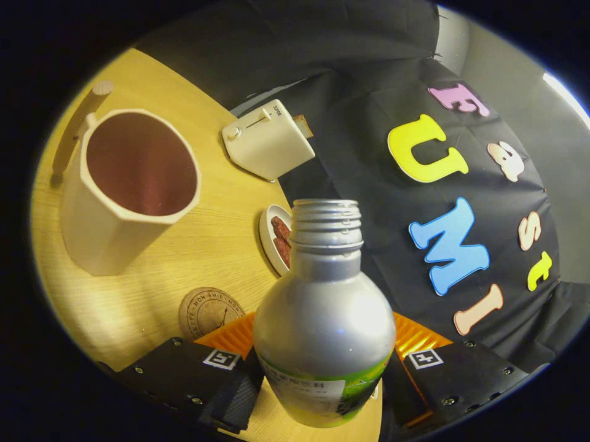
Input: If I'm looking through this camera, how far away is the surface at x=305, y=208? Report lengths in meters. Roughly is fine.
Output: 0.08 m.
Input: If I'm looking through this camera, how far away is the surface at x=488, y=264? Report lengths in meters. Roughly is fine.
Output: 0.50 m.
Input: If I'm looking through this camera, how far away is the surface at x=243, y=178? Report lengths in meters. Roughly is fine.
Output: 0.43 m.
